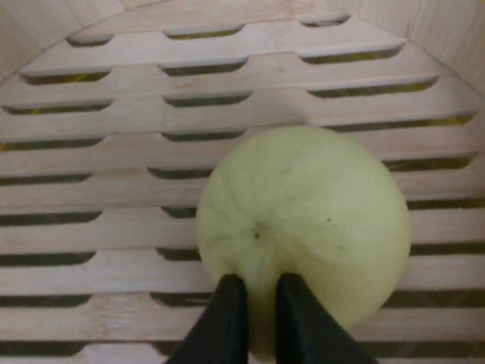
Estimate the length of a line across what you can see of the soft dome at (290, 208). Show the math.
True size ≈ 5.4 cm
Opposite edges: (250, 137), (356, 324)
Size in the image = √((356 − 250)² + (324 − 137)²) = 215 px
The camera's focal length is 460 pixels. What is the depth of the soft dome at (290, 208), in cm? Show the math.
Depth = focal length × true size ÷ size in the image = 460 × 5.4 ÷ 215 = 11.6 cm
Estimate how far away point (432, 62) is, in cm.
16.1
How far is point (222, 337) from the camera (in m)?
0.08
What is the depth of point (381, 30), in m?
0.17
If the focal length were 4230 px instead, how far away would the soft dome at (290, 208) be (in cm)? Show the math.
Depth = focal length × true size ÷ size in the image = 4230 × 5.4 ÷ 215 = 106.2 cm
